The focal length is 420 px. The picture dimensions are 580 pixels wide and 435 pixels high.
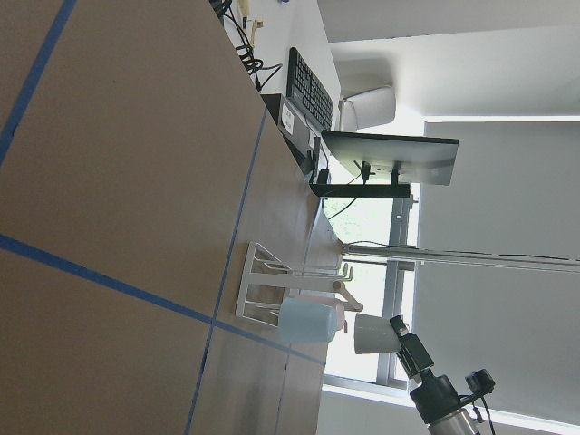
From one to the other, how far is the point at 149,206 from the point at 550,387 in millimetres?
2467

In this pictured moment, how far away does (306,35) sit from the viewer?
1.29 metres

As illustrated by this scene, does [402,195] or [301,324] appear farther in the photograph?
[402,195]

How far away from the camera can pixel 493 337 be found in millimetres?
2345

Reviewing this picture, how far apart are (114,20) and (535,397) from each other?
2576mm

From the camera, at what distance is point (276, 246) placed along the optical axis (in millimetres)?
879

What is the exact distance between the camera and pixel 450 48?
2.18 meters

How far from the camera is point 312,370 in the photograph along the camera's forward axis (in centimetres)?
119.3

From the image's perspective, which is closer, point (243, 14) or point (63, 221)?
point (63, 221)

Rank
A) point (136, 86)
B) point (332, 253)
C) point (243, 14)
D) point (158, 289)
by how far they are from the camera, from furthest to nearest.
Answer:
point (332, 253) > point (243, 14) > point (158, 289) > point (136, 86)

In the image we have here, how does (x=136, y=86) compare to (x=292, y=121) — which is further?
(x=292, y=121)

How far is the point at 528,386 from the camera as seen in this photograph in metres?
2.23

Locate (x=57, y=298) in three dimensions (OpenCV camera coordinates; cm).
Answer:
(-20.7, 7.0, 37.3)

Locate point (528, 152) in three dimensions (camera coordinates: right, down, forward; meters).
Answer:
(1.484, -0.419, 2.619)

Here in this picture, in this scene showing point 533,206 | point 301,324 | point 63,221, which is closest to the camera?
point 63,221

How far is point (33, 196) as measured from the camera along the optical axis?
0.35 meters

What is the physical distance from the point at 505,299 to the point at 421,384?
6.382ft

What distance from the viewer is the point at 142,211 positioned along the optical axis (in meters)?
0.48

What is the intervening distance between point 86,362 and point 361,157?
0.88m

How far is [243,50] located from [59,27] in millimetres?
580

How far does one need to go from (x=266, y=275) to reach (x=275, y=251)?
165 mm

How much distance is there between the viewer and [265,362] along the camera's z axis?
0.86 m

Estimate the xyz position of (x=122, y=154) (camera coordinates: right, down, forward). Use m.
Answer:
(-0.175, -0.068, 0.439)
